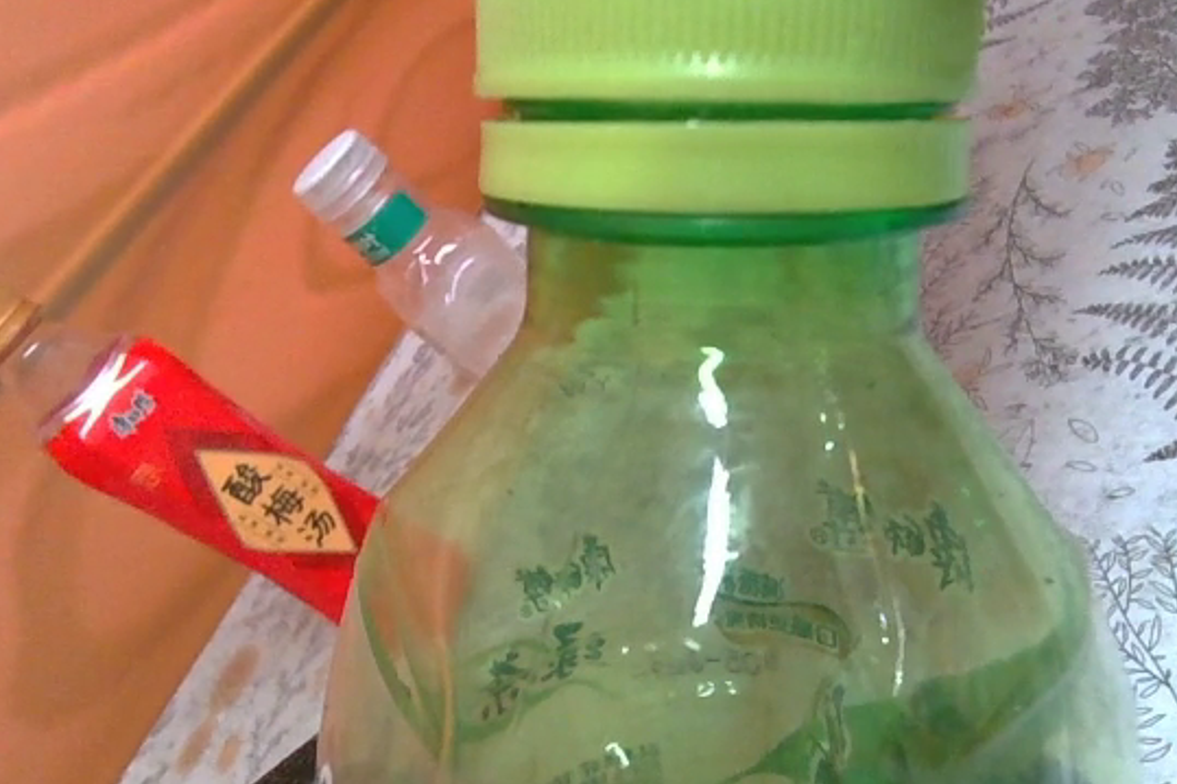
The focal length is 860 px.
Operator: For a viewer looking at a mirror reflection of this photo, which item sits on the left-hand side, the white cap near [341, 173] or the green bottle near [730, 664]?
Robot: the green bottle
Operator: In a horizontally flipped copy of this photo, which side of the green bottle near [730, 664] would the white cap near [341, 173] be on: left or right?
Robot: right
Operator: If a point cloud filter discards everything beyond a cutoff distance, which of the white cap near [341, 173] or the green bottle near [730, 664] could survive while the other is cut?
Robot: the green bottle
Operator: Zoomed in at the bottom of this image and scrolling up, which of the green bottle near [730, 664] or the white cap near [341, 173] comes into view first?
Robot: the green bottle
